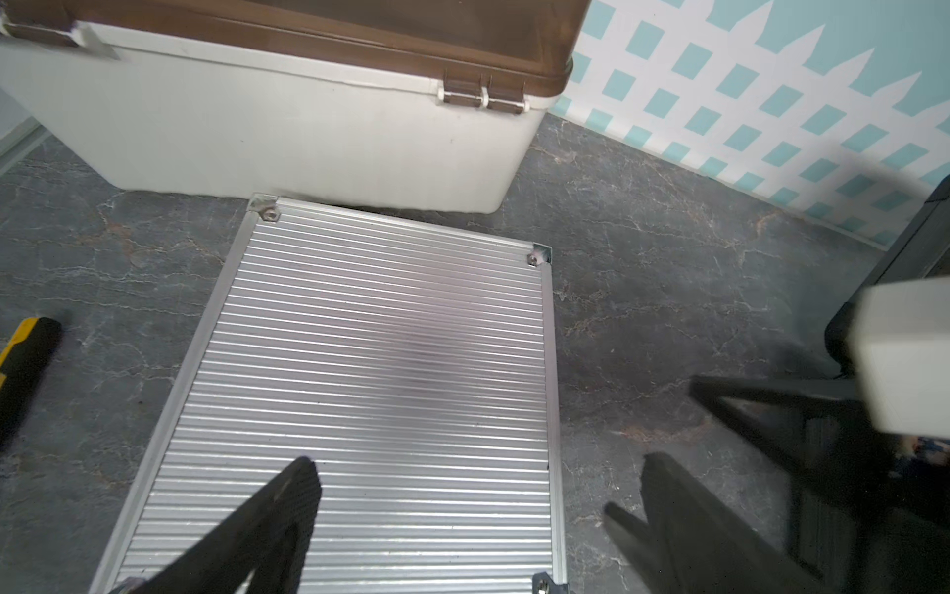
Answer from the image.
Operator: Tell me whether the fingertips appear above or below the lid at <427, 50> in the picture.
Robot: below
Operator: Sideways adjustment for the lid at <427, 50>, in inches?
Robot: left: 1.1 in
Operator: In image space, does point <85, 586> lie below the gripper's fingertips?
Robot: yes
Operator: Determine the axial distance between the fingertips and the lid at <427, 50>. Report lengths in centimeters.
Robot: 15.3 cm
